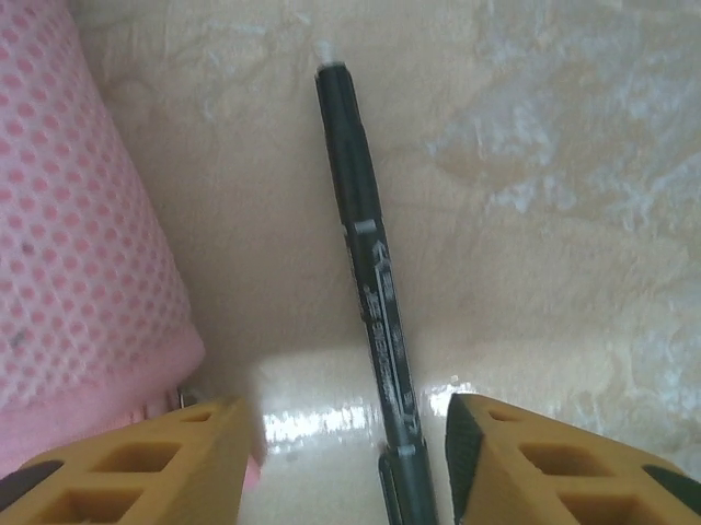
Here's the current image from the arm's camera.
I need to know: is the black pen at (368, 286) over 2.2 inches from the camera?
a: No b: Yes
b

Please tell me whether the spot at pixel (567, 272) or the spot at pixel (36, 375) is farther from the camera.
a: the spot at pixel (567, 272) b: the spot at pixel (36, 375)
a

Tell me how far into the scene the spot at pixel (374, 396) sits, measured from the camera.
a: 4.5 inches b: 9.4 inches
a

Say the depth of the spot at pixel (190, 94).
a: 3.9 inches b: 5.4 inches
a

